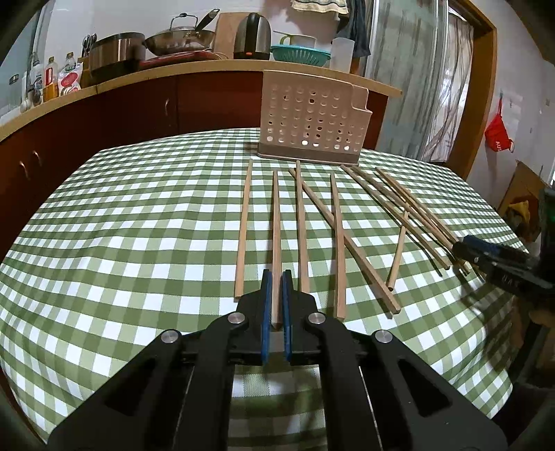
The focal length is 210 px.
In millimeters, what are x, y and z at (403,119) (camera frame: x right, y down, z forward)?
(1032, -860, 1380)

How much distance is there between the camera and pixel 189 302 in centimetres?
13.5

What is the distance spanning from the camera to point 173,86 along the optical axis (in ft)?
1.720

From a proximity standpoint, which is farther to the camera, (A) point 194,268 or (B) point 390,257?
(B) point 390,257

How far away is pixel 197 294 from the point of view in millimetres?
140

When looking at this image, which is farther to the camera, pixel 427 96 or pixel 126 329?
pixel 427 96

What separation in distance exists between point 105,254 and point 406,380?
0.225m

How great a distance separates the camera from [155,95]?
1.744 feet

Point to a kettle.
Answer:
[252,35]

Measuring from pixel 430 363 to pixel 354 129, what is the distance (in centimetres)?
33.0

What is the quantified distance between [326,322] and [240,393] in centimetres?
7.3

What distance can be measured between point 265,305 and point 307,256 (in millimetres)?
99

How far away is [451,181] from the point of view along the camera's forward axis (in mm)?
424

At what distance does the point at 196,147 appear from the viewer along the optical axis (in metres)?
0.360

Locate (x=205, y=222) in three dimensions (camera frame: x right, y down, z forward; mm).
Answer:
(-70, -2, 202)

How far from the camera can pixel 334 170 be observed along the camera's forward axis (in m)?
0.329

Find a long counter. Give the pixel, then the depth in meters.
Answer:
(173, 69), 0.479 meters

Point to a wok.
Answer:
[180, 38]

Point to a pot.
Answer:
[116, 52]

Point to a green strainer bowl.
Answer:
(300, 54)

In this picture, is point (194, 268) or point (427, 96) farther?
point (427, 96)

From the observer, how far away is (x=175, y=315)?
124 millimetres
